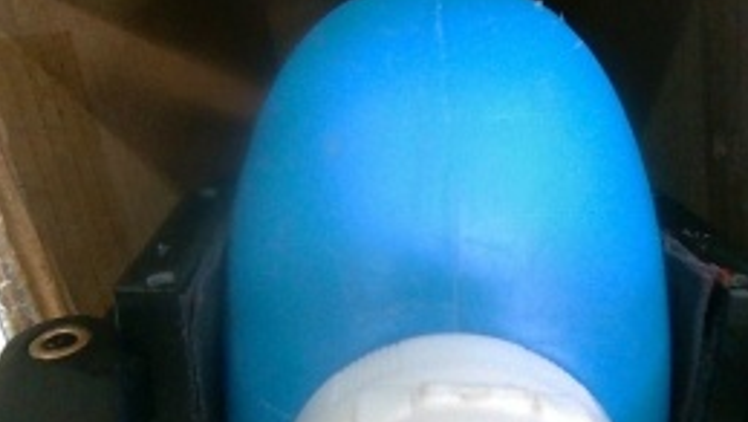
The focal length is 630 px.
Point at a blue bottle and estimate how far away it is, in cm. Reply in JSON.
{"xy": [443, 209], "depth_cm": 7.1}
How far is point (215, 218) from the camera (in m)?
0.087
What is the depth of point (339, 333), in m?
0.071
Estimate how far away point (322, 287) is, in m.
0.072
